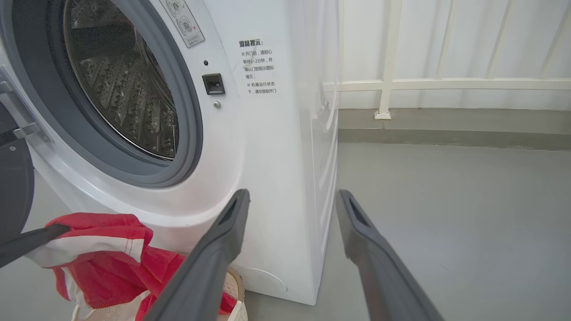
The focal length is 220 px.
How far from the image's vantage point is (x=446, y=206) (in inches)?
26.68

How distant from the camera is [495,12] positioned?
2.636ft

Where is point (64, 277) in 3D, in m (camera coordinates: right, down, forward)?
(-0.279, 0.125, 0.264)

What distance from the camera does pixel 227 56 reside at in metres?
0.203

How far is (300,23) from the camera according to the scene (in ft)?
0.637

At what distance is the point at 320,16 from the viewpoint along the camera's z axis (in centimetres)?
27.6

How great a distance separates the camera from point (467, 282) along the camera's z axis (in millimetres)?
485

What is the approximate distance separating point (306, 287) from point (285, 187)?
0.820 ft

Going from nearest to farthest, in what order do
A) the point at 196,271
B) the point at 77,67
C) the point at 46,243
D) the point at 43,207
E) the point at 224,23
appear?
the point at 196,271 → the point at 224,23 → the point at 46,243 → the point at 77,67 → the point at 43,207

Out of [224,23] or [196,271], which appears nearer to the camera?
[196,271]

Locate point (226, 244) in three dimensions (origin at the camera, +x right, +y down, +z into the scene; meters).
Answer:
(-0.021, 0.024, 0.078)

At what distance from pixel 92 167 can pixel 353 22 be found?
1.098 meters

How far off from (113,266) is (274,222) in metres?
0.220

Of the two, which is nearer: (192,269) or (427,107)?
(192,269)

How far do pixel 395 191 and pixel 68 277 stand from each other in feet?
2.720

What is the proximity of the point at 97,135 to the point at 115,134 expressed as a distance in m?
0.036

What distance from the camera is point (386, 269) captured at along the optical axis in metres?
0.067

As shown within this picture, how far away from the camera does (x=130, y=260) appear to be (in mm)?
258

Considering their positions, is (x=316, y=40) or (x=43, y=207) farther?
(x=43, y=207)

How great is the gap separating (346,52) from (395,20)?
0.774 ft

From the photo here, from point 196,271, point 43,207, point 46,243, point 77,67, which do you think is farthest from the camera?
point 43,207

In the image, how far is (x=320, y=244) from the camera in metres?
0.461

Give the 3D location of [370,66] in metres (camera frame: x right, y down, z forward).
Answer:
(0.409, -0.537, 1.029)
